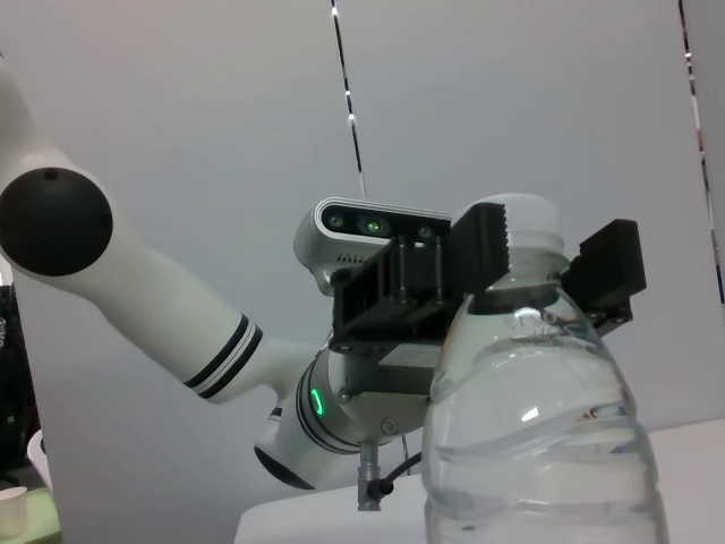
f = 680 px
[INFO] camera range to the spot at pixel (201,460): 81 cm
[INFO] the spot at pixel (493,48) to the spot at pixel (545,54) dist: 6 cm
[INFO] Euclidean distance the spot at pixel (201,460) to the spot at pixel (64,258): 48 cm
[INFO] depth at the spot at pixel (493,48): 81 cm
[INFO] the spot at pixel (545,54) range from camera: 81 cm
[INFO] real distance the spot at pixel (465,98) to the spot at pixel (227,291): 36 cm
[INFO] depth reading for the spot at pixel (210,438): 81 cm
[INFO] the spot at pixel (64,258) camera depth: 40 cm
